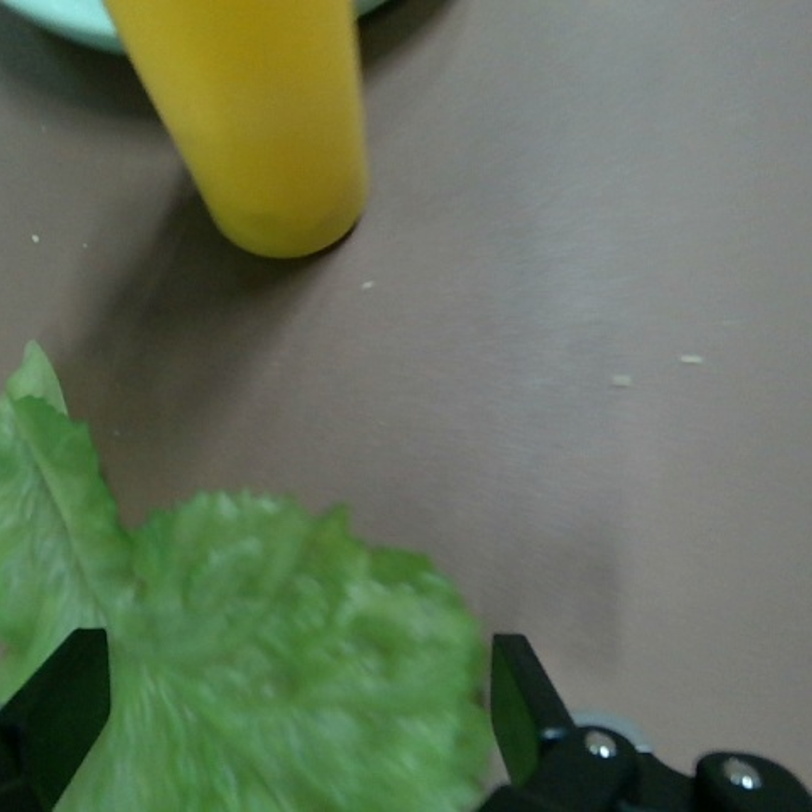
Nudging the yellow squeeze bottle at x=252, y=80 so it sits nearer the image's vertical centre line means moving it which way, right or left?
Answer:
right
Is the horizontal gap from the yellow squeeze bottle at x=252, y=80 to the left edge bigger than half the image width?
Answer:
no
